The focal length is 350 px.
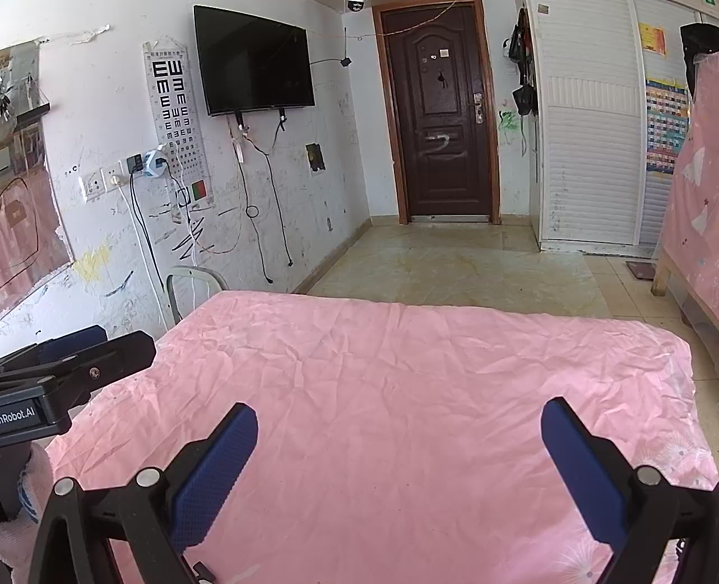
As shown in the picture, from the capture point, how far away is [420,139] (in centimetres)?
270.6

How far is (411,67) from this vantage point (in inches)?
95.17

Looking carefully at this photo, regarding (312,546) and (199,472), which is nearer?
(199,472)

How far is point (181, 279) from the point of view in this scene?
1231 mm

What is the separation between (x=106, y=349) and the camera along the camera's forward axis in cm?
12.5

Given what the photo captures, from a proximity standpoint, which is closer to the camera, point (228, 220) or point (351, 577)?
point (351, 577)

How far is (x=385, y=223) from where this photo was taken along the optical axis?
10.281 feet

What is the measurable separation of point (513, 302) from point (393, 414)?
1648 mm

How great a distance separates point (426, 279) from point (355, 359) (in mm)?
1820

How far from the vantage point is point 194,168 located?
4.096 ft

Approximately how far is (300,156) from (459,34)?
1.698 m

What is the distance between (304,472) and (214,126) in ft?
5.026

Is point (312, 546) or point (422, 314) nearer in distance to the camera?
point (312, 546)

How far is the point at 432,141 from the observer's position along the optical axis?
2.678 meters

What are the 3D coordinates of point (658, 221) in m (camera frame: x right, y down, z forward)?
(2.093, -0.546, 1.724)

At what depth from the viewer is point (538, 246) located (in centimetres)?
223.8

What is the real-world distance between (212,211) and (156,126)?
468 mm

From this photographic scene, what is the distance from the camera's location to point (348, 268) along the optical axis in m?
2.378

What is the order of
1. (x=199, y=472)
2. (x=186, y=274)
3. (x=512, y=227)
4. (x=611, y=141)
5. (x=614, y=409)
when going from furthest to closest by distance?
(x=512, y=227), (x=611, y=141), (x=186, y=274), (x=614, y=409), (x=199, y=472)

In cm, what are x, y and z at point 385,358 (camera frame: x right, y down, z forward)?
(2.3, 5.9, 30.6)

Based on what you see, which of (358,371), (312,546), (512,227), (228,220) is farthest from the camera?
(512,227)

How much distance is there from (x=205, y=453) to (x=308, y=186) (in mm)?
2183

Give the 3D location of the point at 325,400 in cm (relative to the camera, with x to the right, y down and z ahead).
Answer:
(-2.9, 8.7, 27.0)
